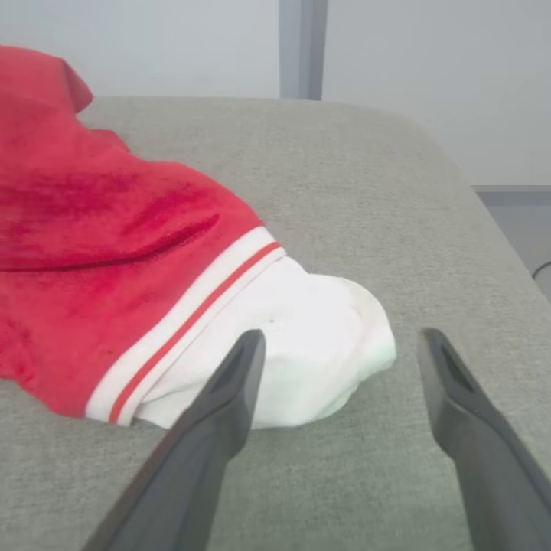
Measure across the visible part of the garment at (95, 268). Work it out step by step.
True size ≈ 11.9 cm
Edge pixels: (12, 379), (176, 163)
Size in the image = sqrt((176 - 12)^2 + (379 - 163)^2) = 271 px
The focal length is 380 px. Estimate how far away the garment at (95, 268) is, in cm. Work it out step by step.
Depth = focal length * true size / size in the image = 380 * 11.9 / 271 = 16.7 cm
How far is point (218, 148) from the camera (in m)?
0.31
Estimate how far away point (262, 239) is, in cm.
18.2
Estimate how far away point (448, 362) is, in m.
0.09
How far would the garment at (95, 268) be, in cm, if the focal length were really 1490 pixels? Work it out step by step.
Depth = focal length * true size / size in the image = 1490 * 11.9 / 271 = 65.4 cm
